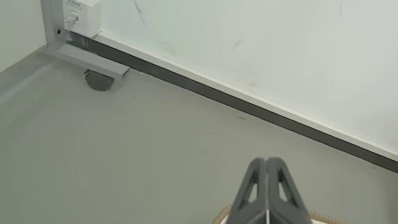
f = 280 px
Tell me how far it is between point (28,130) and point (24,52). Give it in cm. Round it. It comes to 17 cm.
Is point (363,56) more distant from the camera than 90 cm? No.
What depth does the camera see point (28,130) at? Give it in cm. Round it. Point (28,130) sits about 65 cm away.
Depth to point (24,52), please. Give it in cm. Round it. Estimated at 69 cm.
